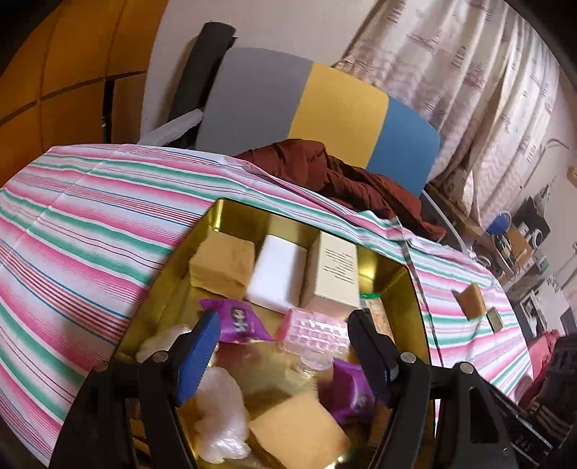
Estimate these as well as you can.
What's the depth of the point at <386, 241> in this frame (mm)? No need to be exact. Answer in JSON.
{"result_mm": 414}
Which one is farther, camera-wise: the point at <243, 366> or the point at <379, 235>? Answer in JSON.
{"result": "point at <379, 235>"}
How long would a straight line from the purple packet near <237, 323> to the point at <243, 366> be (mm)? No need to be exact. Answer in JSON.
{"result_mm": 48}
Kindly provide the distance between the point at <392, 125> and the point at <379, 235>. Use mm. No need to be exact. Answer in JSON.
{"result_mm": 724}
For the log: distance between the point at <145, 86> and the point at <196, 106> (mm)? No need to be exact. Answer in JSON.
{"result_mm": 477}
